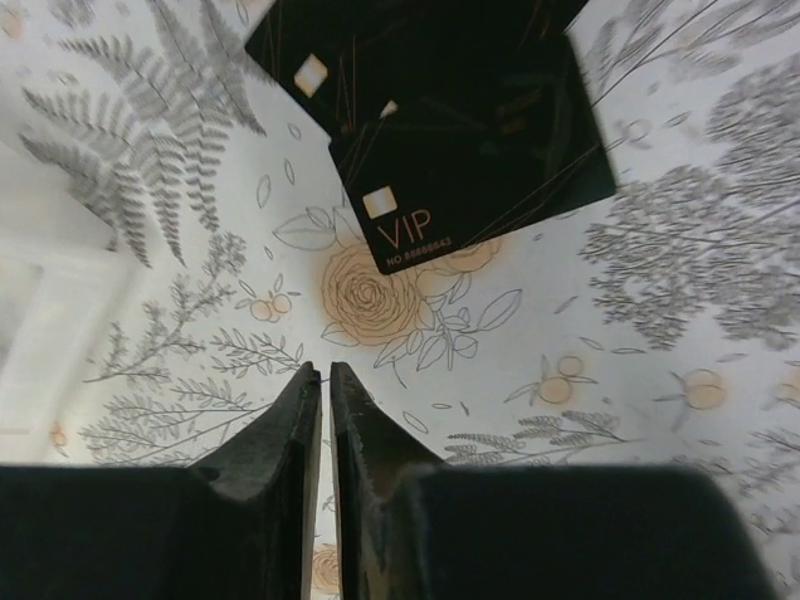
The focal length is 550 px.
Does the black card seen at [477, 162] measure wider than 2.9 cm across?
yes
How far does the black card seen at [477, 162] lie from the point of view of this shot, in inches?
7.3
